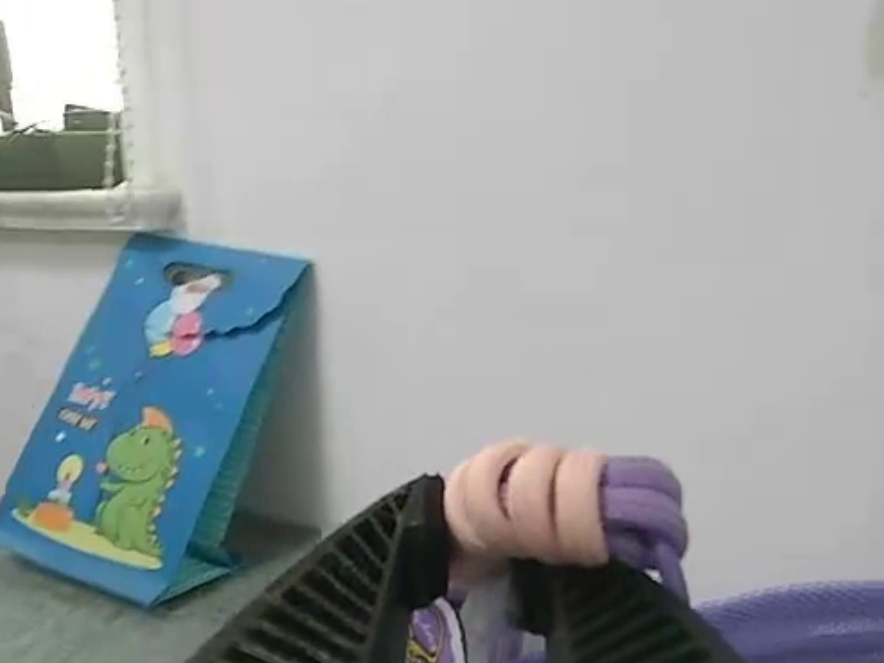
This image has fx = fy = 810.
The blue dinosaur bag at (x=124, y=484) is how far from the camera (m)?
~0.593m
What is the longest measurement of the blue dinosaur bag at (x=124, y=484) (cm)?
~26.1cm
